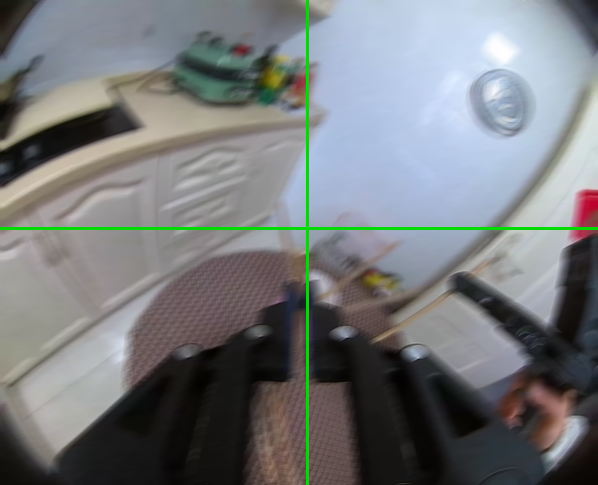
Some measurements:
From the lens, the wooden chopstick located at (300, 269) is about 0.13 m away.
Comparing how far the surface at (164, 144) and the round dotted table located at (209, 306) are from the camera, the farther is the surface at (164, 144).
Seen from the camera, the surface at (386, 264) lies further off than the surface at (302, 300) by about 1.09 m.
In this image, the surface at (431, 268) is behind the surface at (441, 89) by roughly 0.36 m.
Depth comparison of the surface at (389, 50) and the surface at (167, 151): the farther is the surface at (389, 50).
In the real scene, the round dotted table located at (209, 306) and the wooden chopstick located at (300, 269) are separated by 0.30 m, point to point.
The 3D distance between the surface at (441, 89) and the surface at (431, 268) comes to 0.89 m.
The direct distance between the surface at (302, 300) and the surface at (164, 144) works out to 0.57 m.
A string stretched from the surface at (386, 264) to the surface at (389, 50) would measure 1.11 m.
